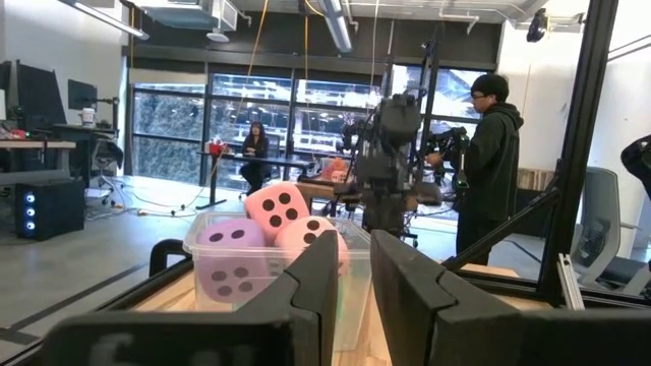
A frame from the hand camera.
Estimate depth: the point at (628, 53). 3.404 m
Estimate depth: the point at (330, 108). 4.716 m
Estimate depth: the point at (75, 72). 4.358 m
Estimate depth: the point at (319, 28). 4.660 m
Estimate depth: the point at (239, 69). 4.874 m
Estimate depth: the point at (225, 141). 5.007 m
